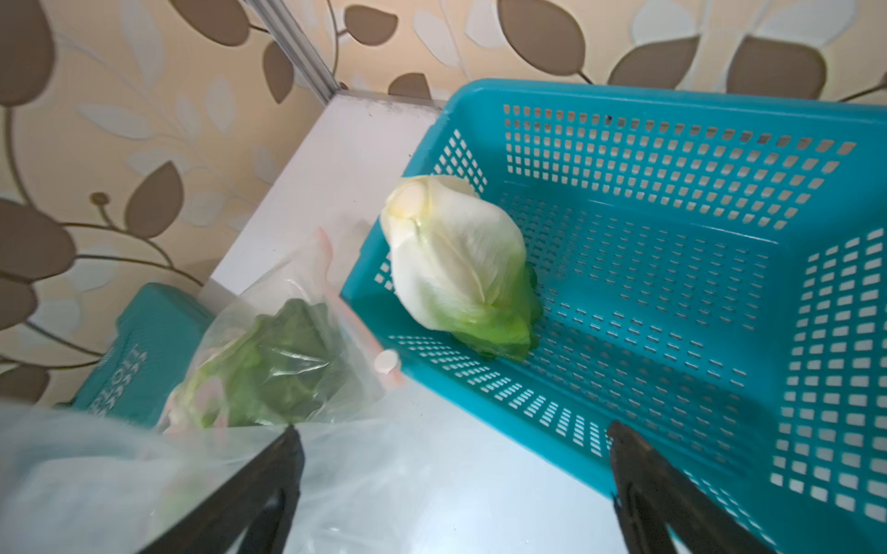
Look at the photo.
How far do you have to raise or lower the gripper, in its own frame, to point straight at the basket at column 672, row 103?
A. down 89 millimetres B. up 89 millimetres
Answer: B
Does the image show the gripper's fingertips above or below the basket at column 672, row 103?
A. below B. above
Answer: A
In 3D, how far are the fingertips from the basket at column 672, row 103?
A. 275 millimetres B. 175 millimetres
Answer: A
